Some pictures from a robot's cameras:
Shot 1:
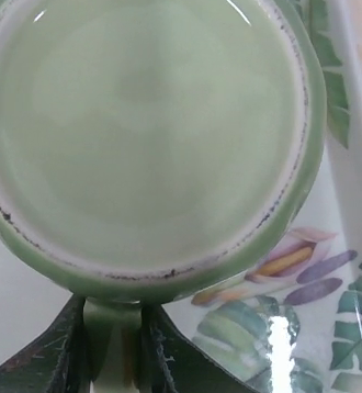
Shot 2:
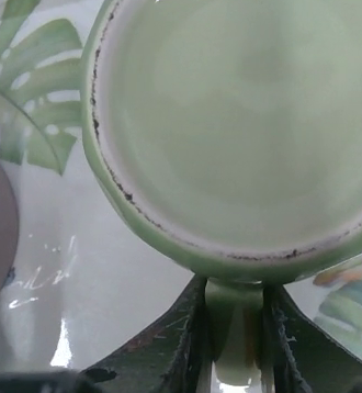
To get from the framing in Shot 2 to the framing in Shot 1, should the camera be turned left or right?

right

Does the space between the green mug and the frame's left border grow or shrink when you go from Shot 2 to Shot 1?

shrink

